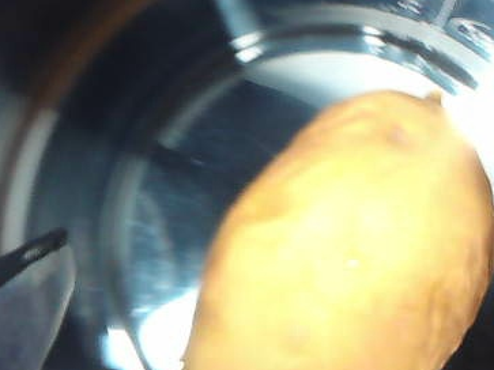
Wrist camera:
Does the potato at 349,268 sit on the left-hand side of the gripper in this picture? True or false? false
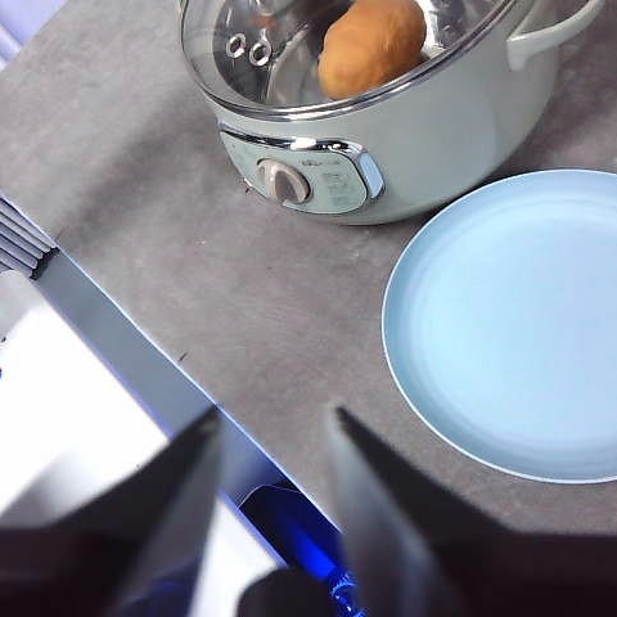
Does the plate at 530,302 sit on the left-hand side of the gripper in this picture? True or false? false
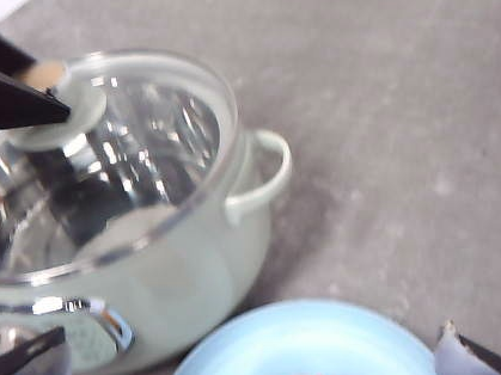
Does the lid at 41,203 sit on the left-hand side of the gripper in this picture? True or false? true
